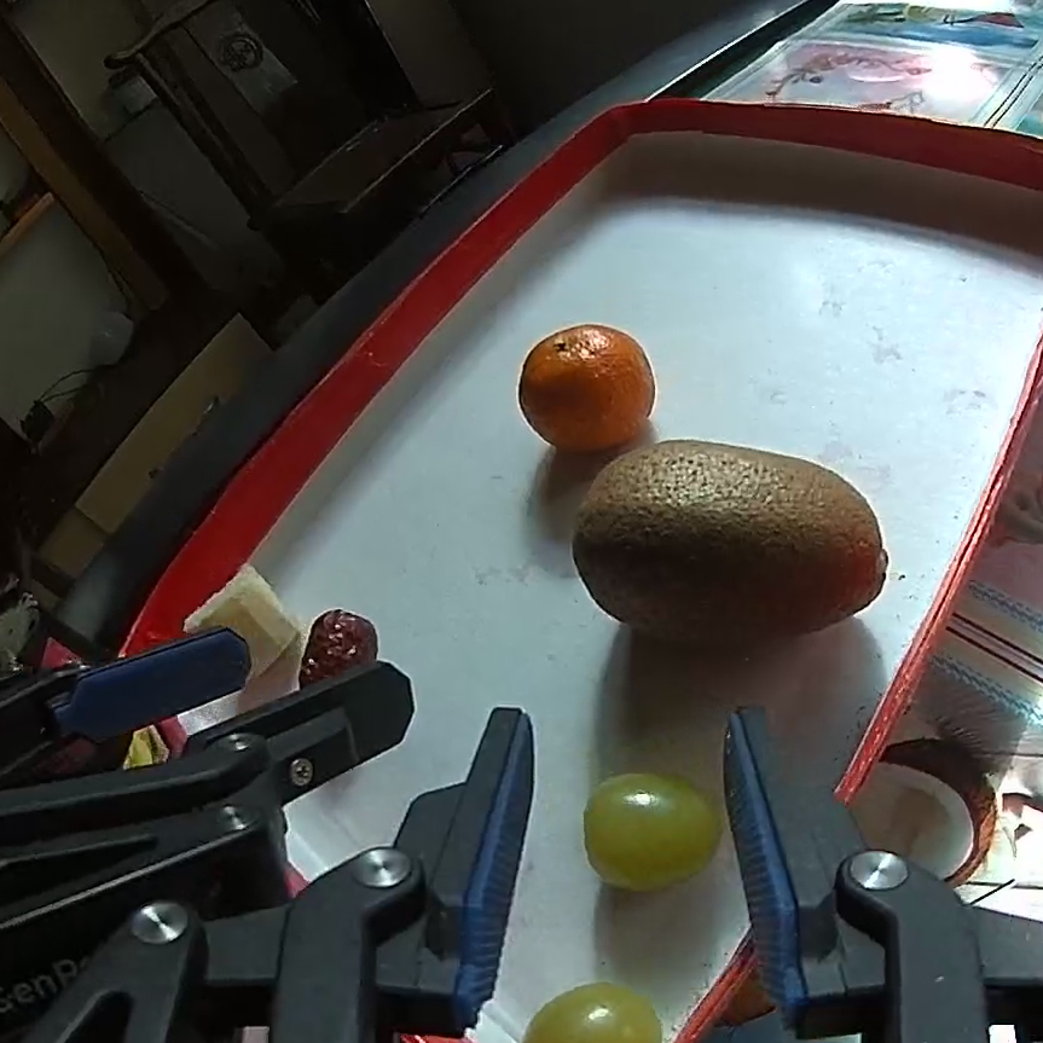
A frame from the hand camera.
If the image were rotated by two quarter turns, would the kiwi sit on the left or right?
Answer:
Left
Mirror this picture across its vertical midline: is the kiwi now right or left of centre?
Answer:
Left
To drag a selection box from the center of the kiwi to the center of the green grape at (595, 1038) in top-origin pixel coordinates, would the y displacement be negative or positive?
Answer:
Positive
Where should a robot be, right or left of the red-rimmed white tray at (850, 291), to push it away from the side edge of the picture it's nearest?
Answer:
Right
